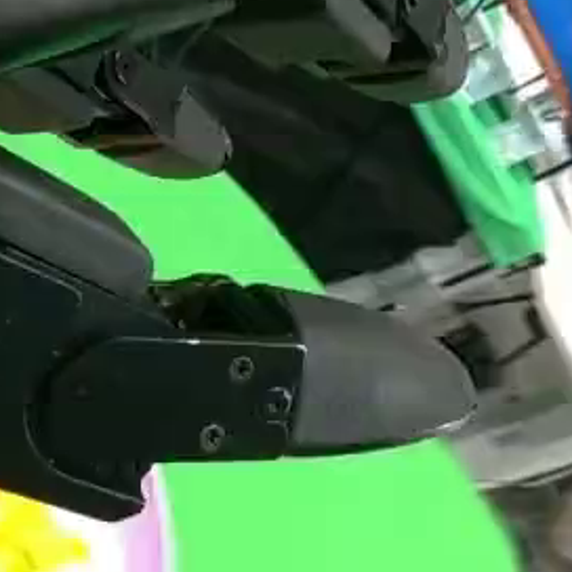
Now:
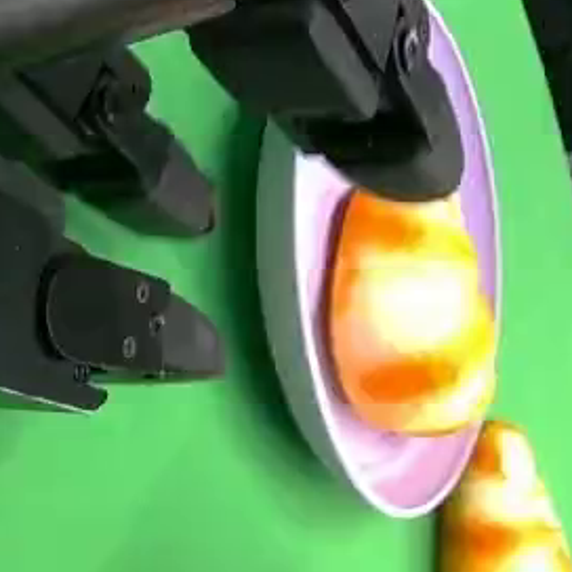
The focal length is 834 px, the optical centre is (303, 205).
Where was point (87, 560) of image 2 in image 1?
out of view
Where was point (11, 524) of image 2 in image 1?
out of view
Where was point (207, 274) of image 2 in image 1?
out of view
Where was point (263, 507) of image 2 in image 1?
out of view
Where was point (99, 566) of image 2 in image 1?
out of view
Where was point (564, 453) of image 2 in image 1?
out of view
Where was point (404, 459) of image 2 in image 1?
out of view
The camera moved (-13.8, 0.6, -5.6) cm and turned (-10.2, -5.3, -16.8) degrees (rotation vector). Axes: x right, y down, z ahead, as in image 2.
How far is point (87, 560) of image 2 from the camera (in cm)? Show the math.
Same point in image 1: out of view, so can't triangulate
Depth ≈ 18.7 cm
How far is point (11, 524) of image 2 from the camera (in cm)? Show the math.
Same point in image 1: out of view, so can't triangulate
Depth ≈ 17.1 cm
